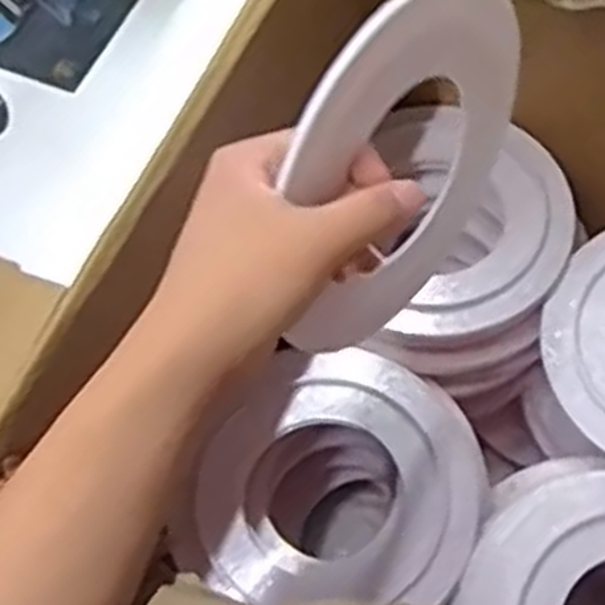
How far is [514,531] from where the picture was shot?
62.3 cm

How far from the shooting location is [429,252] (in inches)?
21.85

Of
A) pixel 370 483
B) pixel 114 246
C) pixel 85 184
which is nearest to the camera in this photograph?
pixel 114 246

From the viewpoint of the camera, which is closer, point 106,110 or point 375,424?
point 106,110

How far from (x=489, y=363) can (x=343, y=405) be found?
0.378 ft

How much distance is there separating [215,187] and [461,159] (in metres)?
0.157

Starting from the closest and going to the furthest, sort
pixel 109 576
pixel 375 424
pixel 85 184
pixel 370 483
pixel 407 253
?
1. pixel 109 576
2. pixel 407 253
3. pixel 85 184
4. pixel 375 424
5. pixel 370 483

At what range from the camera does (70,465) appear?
400mm

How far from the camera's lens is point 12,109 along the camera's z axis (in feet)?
1.946

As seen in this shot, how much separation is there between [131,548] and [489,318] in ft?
1.192

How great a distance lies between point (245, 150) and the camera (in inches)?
17.19

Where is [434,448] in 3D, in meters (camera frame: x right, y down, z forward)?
(0.086, 0.094, 0.652)

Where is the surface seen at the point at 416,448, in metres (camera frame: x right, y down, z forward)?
(0.074, 0.095, 0.656)

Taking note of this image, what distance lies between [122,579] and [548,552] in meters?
0.307

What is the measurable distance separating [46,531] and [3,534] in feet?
0.056

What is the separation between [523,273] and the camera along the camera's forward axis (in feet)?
2.311

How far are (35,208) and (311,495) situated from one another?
305 millimetres

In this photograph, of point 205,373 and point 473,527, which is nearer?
point 205,373

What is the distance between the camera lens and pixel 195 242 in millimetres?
427

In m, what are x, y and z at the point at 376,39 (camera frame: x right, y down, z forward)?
(0.031, -0.109, 0.417)

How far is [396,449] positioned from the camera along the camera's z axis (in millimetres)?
660

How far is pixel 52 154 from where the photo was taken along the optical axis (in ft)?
1.939

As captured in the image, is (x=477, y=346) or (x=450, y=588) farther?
(x=477, y=346)
